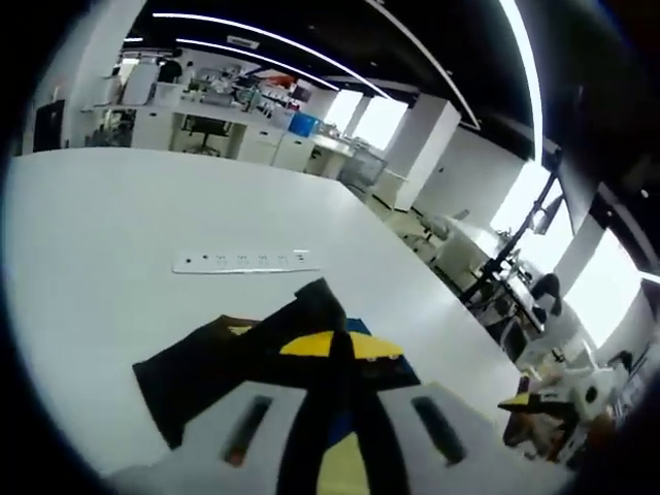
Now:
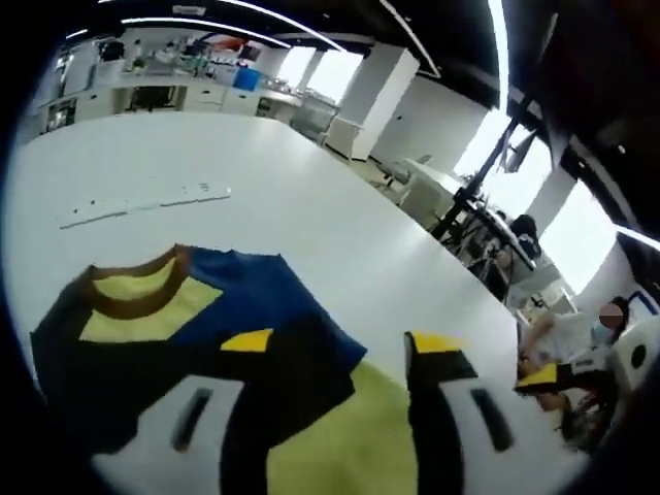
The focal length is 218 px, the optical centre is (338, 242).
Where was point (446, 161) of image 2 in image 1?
[483, 215]
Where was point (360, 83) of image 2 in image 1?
[405, 133]
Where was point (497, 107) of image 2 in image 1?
[533, 159]
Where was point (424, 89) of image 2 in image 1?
[465, 141]
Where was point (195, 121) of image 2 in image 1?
[269, 176]
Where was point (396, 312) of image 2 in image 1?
[428, 361]
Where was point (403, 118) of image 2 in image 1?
[445, 170]
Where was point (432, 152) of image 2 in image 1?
[470, 206]
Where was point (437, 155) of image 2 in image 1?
[475, 209]
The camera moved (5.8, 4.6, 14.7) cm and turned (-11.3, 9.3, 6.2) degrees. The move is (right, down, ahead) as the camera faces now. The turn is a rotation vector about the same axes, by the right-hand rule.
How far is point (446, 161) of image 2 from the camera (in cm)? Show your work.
In image 1: (483, 215)
Lens distortion: too large to triangulate
Estimated depth ≈ 397.0 cm
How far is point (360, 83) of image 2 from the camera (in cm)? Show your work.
In image 1: (405, 133)
Lens distortion: too large to triangulate
Estimated depth ≈ 344.2 cm
